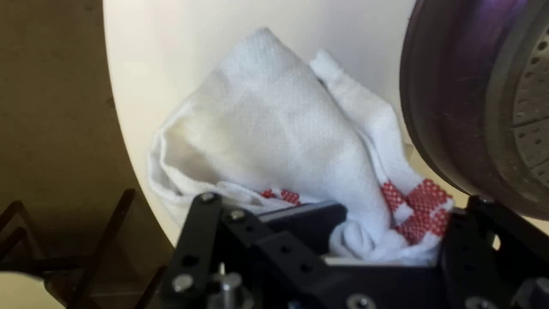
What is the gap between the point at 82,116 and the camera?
1065 millimetres

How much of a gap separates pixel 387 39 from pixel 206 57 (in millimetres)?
137

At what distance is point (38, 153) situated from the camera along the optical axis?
114.9cm

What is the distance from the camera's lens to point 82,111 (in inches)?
41.57

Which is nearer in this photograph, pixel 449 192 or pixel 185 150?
pixel 185 150

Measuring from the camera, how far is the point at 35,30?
935mm

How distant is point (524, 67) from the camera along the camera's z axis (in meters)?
0.185

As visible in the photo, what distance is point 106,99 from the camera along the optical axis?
40.54 inches

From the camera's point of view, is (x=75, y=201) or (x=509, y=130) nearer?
(x=509, y=130)

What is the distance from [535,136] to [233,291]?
224mm

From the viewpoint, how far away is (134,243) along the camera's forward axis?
1347 mm

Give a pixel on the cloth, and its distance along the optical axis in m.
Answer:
(275, 120), 0.137 m

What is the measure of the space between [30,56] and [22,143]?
0.343 meters

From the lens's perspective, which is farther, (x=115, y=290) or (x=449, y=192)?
(x=115, y=290)

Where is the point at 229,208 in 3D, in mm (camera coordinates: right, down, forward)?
(-19, 21, 126)

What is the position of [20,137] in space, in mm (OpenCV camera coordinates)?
(-904, -64, 1117)

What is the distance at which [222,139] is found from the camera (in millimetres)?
140

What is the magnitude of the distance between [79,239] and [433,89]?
1.537m
